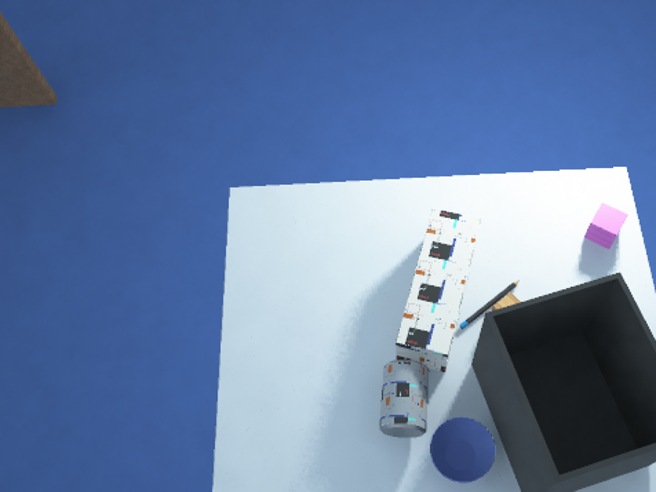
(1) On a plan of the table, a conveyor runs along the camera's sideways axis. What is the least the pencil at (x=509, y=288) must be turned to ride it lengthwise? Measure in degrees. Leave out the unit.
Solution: 37
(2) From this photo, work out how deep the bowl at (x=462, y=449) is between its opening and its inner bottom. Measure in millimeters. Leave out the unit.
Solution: 43
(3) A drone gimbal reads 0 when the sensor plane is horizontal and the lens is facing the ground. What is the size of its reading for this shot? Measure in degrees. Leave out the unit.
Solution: 30
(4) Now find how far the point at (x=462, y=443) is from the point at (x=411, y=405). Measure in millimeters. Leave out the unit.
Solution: 114
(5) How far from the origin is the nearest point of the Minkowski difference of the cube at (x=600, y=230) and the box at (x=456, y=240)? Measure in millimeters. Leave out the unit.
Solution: 198
